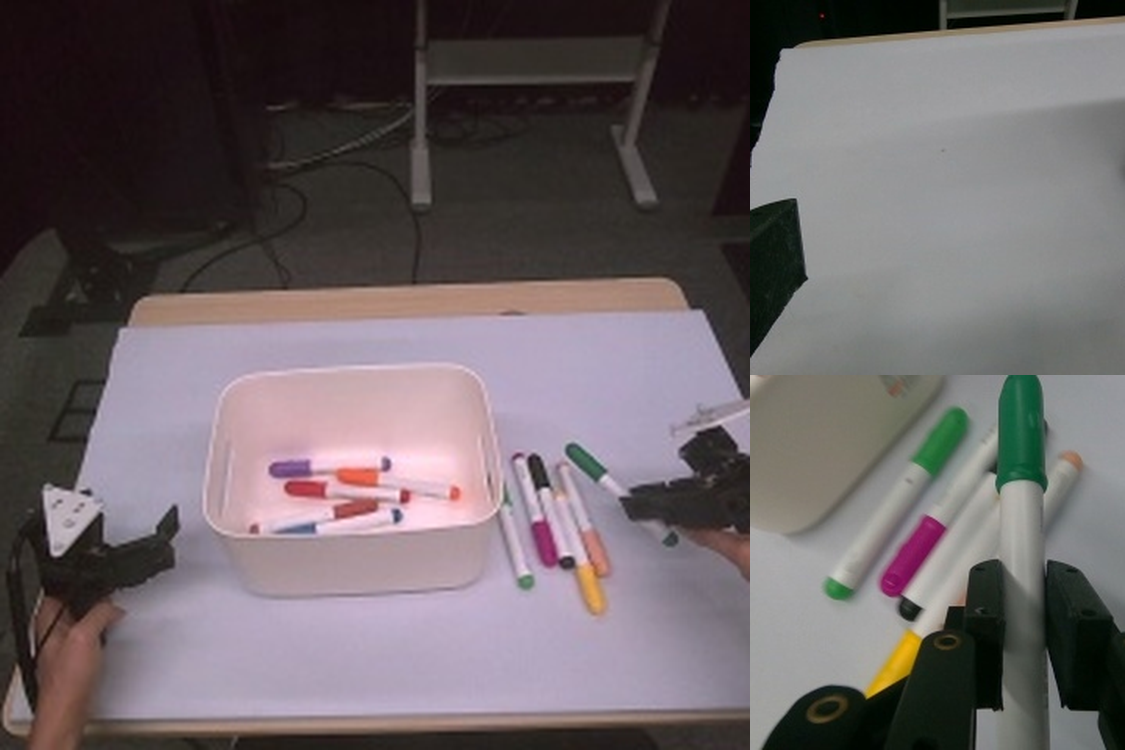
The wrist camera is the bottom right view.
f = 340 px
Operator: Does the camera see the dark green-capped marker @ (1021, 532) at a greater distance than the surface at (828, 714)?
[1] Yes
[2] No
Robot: 1
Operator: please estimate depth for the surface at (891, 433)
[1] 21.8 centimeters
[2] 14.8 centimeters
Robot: 1
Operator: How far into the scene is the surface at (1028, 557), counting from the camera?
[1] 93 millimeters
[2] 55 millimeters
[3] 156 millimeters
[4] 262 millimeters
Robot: 1
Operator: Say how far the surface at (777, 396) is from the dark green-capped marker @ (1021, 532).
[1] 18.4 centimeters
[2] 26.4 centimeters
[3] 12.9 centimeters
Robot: 3
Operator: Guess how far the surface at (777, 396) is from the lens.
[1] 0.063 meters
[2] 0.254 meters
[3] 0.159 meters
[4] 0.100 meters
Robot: 3
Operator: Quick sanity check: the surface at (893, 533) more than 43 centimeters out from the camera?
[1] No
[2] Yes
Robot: 1
